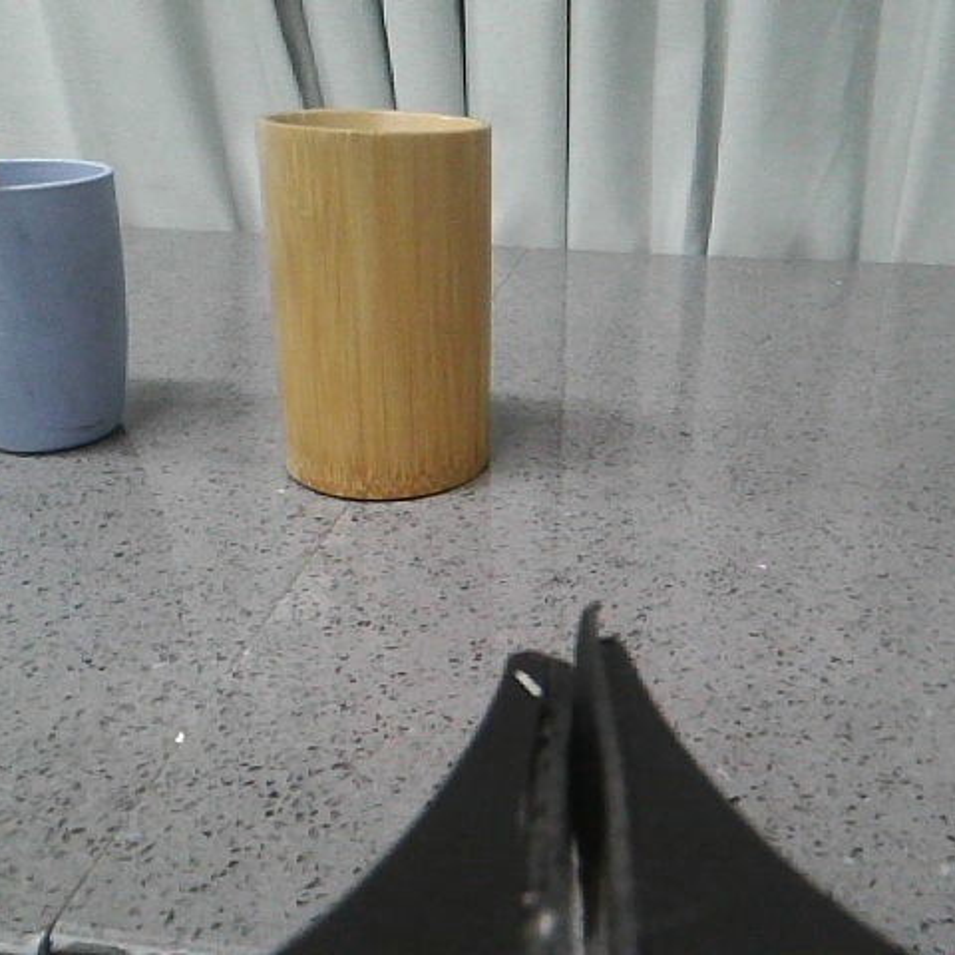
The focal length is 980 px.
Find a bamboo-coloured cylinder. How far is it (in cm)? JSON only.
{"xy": [379, 197], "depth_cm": 31.6}
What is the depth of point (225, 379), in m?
0.482
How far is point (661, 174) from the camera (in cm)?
73.8
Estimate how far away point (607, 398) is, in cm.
46.6
